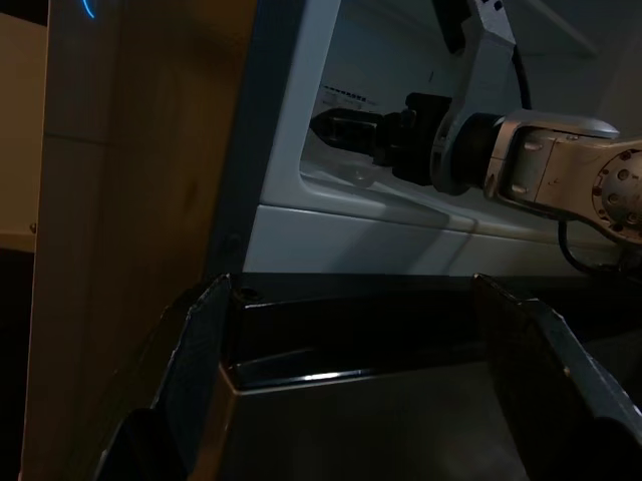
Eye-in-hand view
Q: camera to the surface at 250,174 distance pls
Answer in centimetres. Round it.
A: 16 cm.
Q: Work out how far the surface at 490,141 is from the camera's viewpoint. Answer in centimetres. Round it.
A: 24 cm.
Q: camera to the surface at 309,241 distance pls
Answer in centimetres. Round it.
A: 19 cm.
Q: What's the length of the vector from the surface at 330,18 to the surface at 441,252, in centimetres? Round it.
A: 14 cm.
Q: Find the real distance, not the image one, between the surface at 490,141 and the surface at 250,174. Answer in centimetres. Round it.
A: 15 cm.
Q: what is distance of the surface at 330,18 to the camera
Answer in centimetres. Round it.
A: 15 cm.
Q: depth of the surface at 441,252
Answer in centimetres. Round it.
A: 24 cm.
